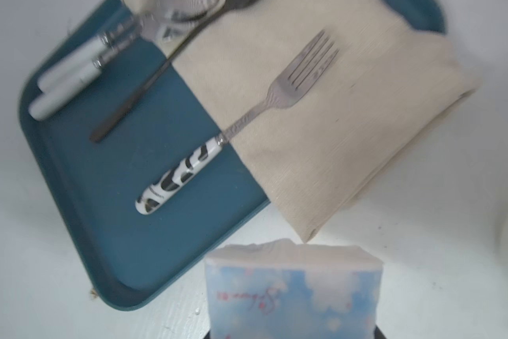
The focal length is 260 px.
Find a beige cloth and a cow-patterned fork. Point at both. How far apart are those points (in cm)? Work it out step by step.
Beige cloth: at (315, 148), depth ≈ 17.1 cm
Cow-patterned fork: at (301, 73), depth ≈ 18.3 cm
Gap across the image ≈ 5.0 cm
Depth gap = 18.3 - 17.1 = 1.2 cm
Distance = sqrt(gap across the image^2 + depth gap^2) = sqrt(5.0^2 + 1.2^2) = 5.1 cm
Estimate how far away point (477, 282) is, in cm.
15.5
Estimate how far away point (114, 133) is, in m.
0.228
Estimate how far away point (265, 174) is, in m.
0.175
